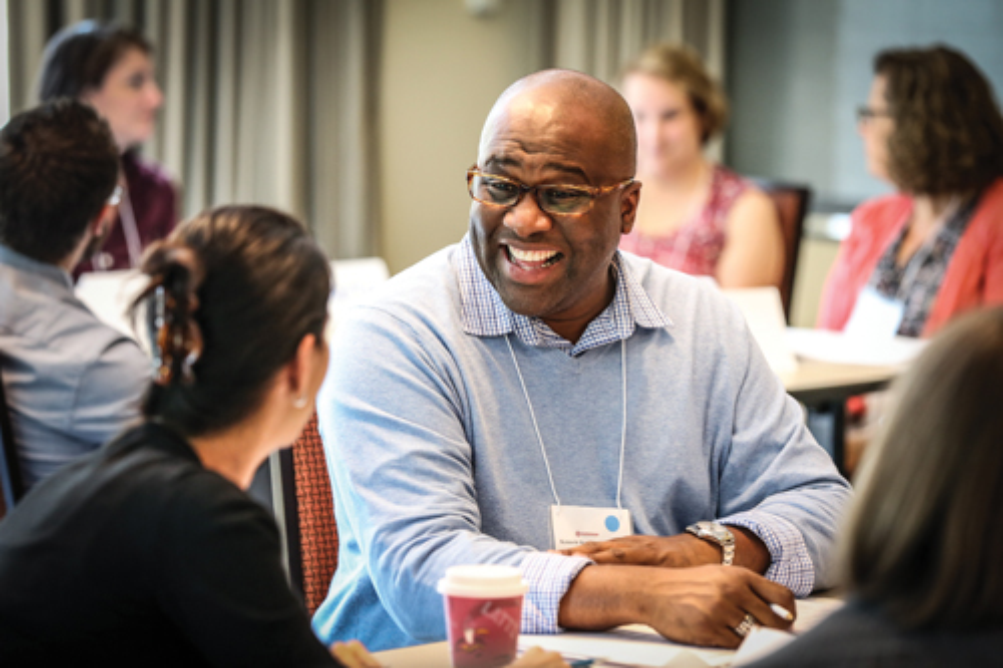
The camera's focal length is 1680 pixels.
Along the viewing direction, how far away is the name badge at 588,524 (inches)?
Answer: It's 63.8 in away.
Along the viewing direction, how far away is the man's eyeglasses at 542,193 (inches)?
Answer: It's 66.1 in away.
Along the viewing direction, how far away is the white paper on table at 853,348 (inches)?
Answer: It's 112.1 in away.
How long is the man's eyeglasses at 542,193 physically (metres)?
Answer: 0.163 m.
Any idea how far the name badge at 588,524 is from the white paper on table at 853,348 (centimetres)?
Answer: 134.2 cm or so.
